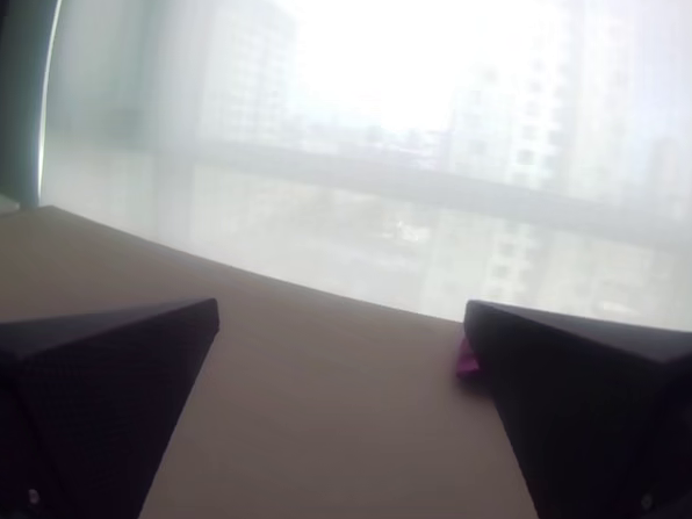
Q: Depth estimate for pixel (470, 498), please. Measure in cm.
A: 25.8 centimeters
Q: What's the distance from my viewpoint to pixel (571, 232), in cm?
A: 65.5 centimeters
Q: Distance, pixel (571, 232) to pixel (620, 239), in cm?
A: 10.4 centimeters
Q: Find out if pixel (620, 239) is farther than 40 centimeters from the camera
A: yes
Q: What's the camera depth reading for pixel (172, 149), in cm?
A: 86.7 centimeters
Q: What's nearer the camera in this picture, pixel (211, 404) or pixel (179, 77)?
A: pixel (211, 404)
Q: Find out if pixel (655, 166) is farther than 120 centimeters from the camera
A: no
